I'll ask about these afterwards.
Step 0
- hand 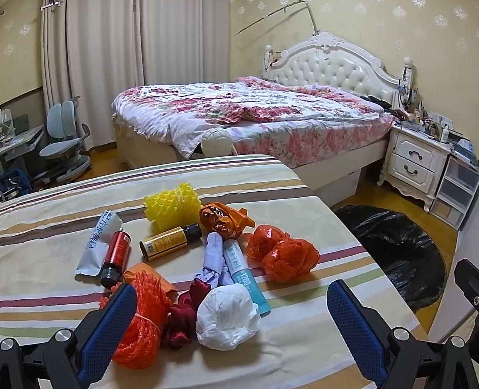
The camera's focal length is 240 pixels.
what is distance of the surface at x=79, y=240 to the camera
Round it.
roughly 26 cm
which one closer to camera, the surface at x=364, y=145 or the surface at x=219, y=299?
the surface at x=219, y=299
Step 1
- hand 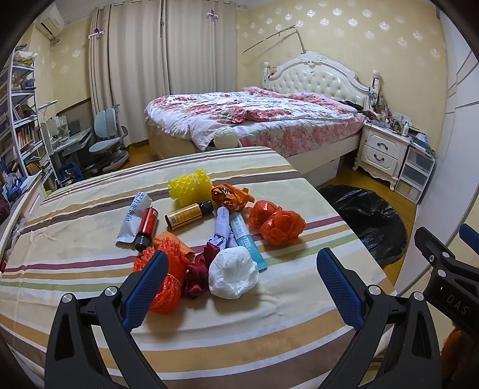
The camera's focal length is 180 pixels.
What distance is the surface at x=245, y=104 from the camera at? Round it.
roughly 118 cm
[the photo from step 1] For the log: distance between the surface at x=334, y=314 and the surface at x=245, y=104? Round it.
roughly 131 cm
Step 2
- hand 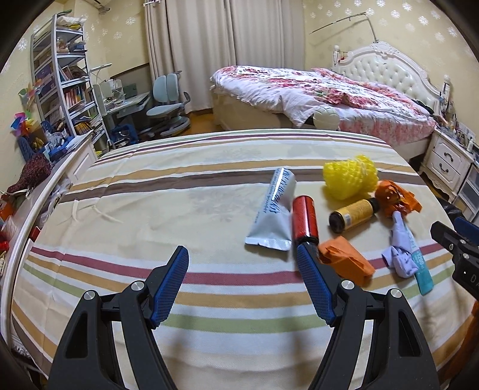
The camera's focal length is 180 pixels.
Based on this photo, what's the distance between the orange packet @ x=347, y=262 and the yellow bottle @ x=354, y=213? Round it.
roughly 6 cm
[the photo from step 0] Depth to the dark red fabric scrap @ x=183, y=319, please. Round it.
roughly 15 cm
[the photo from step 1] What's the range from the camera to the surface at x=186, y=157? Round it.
roughly 46 cm
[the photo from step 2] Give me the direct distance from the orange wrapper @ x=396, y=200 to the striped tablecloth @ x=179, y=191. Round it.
roughly 27 cm
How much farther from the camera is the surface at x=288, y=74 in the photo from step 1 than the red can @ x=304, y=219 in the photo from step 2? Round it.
203 cm
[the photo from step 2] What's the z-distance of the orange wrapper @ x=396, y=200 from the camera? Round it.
roughly 15 cm
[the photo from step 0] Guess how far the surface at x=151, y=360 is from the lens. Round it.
roughly 13 cm
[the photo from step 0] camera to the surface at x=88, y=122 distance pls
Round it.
roughly 226 cm
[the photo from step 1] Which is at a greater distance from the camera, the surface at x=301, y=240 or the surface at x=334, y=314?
the surface at x=301, y=240
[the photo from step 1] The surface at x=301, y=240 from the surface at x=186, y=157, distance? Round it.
roughly 36 cm
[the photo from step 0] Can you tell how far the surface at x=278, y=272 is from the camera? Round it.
roughly 20 cm
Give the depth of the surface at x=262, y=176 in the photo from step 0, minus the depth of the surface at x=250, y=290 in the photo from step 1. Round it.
25 cm
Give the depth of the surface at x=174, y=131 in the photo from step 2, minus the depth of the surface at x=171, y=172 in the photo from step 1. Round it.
160 cm
